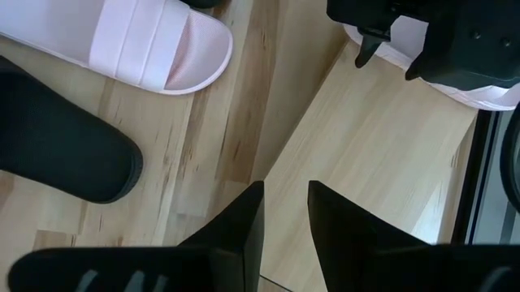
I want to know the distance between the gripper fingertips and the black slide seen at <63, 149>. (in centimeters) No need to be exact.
26
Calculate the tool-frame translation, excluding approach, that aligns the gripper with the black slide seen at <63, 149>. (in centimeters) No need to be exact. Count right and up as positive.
-21, -4
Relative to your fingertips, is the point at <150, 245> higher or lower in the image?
lower
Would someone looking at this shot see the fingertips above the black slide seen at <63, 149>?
no
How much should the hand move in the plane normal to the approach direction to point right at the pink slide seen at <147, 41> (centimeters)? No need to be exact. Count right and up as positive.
-12, 6
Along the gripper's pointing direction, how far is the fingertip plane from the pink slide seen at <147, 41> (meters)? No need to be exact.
0.18
